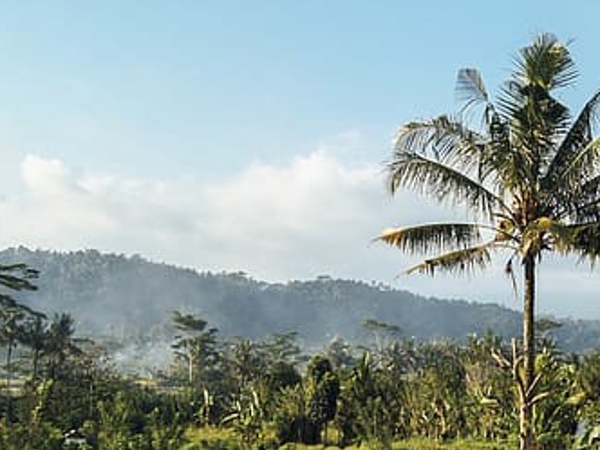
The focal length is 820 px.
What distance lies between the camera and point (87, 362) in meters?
53.4

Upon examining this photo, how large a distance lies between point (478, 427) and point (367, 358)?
19.0 ft

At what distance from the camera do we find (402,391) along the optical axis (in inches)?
1255

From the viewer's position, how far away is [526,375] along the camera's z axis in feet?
49.8

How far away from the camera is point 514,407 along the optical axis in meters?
23.7

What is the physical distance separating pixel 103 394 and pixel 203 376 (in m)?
23.3

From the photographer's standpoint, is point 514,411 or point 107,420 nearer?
point 514,411

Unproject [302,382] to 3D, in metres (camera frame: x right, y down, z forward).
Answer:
(0.22, 6.36, 33.43)

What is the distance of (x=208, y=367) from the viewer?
217 ft

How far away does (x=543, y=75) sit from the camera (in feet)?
50.3

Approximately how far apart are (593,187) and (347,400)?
17294mm

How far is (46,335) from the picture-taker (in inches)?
2071

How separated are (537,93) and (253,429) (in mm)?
19846

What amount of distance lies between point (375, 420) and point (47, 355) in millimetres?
30937

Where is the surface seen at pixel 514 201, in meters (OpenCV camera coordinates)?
(4.15, -0.46, 15.56)

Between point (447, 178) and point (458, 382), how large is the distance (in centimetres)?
1752

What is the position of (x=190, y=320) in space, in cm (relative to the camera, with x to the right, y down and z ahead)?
(-860, 816, 7170)

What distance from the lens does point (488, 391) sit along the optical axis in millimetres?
25516

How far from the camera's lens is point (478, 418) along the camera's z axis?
2772 centimetres
